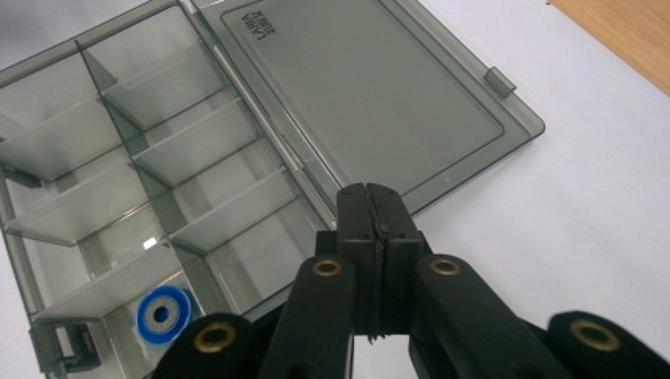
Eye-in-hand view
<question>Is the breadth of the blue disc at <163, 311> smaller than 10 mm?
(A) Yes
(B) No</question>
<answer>(B)</answer>
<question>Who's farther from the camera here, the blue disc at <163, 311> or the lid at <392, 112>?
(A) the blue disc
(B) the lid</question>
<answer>(B)</answer>
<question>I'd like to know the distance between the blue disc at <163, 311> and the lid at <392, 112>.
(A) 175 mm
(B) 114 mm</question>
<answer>(A)</answer>
